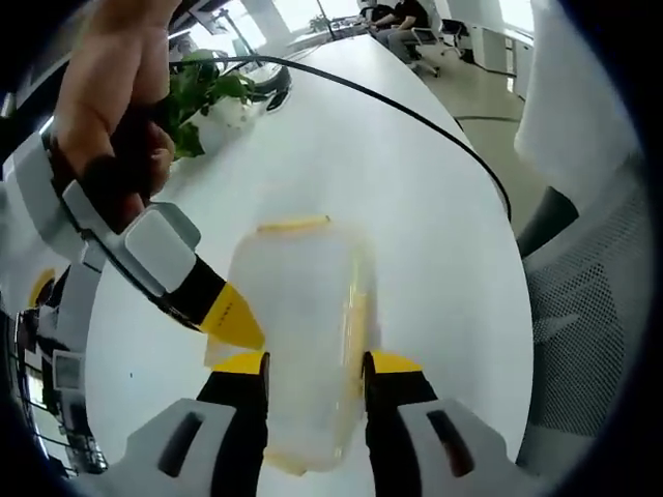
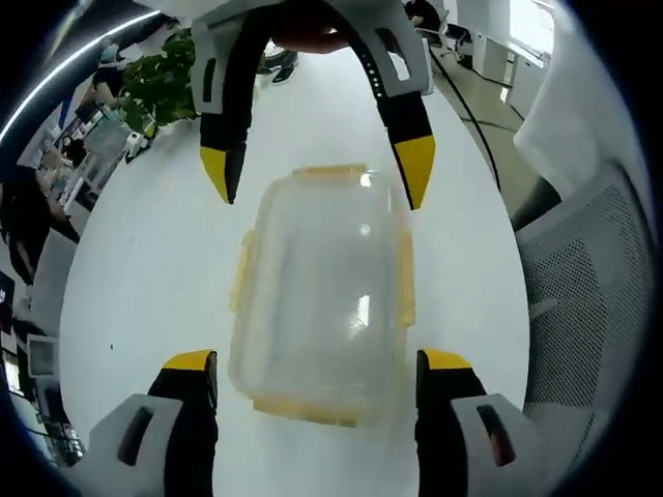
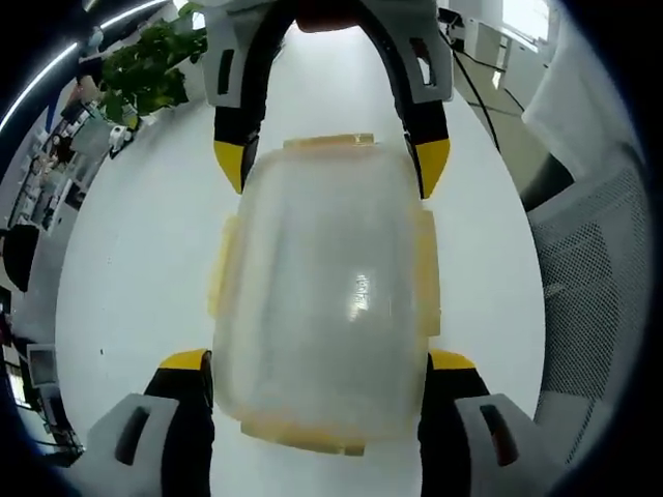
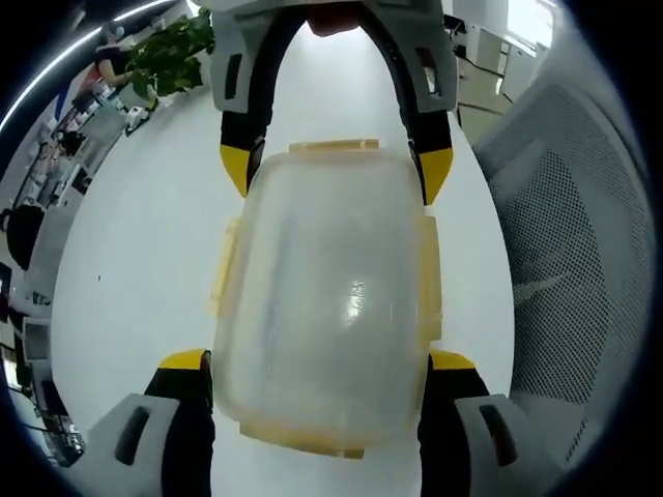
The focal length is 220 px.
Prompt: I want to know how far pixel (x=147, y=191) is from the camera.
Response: Depth: 28.8 centimetres.

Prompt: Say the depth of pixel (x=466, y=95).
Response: Pixel (x=466, y=95) sits about 141.1 centimetres away.

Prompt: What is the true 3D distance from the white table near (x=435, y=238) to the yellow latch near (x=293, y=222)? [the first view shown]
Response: The distance is about 16.8 centimetres.

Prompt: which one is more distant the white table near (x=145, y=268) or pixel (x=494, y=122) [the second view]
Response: Pixel (x=494, y=122) is the more distant one.

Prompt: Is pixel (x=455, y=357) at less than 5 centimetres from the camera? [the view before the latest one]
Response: No

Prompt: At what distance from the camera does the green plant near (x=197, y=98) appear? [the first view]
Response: Estimated at 34.8 centimetres.

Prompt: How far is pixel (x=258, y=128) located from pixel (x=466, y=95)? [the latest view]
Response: roughly 238.9 centimetres

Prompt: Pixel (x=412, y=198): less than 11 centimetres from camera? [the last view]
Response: No

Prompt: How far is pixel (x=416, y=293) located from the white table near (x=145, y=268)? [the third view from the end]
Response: Roughly 38.9 centimetres in a straight line.

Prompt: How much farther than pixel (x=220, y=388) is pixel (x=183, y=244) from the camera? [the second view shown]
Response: Roughly 9.0 centimetres.

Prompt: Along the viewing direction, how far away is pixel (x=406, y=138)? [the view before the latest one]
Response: Somewhere near 10.7 centimetres.

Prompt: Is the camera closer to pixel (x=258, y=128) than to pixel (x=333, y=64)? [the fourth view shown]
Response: Yes

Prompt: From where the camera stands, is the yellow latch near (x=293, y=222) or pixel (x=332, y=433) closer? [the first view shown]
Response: Looks like pixel (x=332, y=433).

